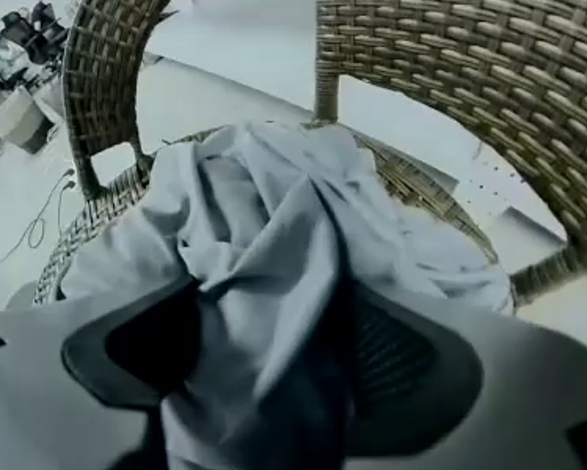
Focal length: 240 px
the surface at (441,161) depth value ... 414 millimeters.
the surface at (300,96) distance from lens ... 538 millimeters.
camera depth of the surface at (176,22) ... 975 millimeters.
